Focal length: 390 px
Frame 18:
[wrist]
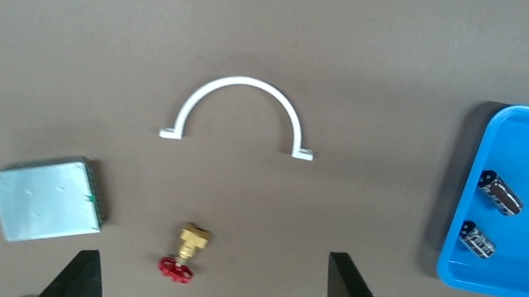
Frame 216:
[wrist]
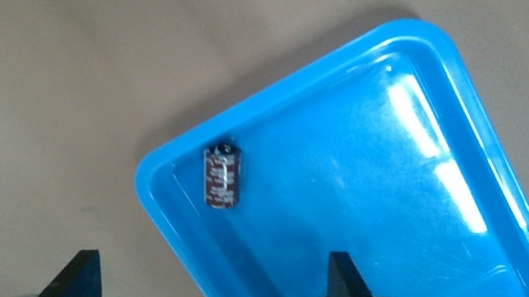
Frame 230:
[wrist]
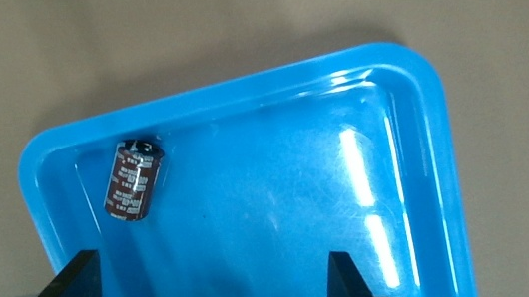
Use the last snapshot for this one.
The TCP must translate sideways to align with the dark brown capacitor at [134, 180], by 5.4 cm left.
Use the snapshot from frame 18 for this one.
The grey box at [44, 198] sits 42.0 cm from the gripper's fingertips.
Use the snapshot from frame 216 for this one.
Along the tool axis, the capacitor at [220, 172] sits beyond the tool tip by 14.0 cm.
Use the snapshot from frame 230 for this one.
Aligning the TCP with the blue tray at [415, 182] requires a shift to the right.
